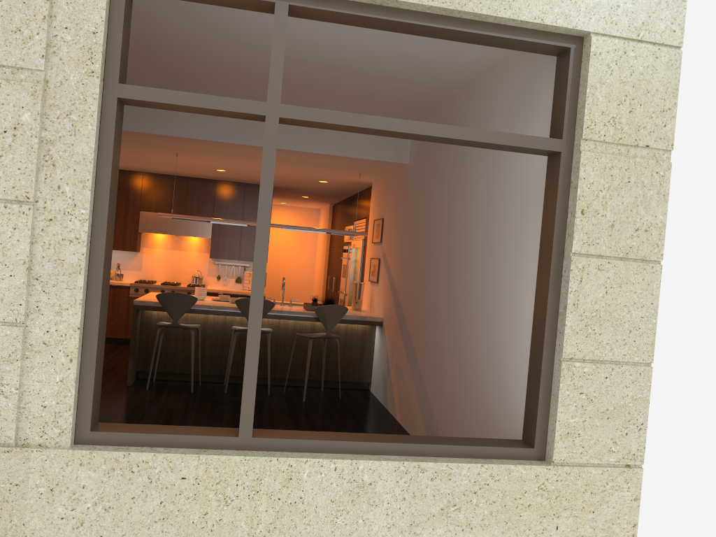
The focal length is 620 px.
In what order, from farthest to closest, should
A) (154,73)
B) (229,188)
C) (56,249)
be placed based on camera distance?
(229,188) → (154,73) → (56,249)

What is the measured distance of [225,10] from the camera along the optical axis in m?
3.80

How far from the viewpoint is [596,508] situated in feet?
10.5

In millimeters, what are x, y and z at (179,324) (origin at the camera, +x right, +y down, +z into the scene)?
(-1873, 583, 6500)

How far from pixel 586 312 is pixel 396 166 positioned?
386cm

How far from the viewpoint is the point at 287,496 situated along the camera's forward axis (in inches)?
115

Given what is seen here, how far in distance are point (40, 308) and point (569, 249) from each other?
2.54 metres

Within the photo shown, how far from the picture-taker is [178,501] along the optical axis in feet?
9.34

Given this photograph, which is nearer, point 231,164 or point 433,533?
point 433,533

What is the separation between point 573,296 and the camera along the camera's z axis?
3.14 meters

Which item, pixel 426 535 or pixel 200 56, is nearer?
pixel 426 535

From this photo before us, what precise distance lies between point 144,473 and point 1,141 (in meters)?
1.60

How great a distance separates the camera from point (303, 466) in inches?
115

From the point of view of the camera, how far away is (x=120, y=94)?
2835mm

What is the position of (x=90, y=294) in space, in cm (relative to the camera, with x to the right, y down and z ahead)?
(-122, 12, 284)

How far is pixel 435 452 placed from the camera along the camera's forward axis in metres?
3.12

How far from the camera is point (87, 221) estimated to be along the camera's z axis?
2.78 metres

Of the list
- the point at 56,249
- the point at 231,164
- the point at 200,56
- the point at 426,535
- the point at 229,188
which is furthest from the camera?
the point at 229,188

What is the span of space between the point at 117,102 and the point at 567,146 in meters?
2.21

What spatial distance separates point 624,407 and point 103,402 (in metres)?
4.63

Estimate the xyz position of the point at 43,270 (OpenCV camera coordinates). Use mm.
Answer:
(-1398, 8, 2758)

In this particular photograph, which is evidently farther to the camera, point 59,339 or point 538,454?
point 538,454

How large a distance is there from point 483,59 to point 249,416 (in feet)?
9.43
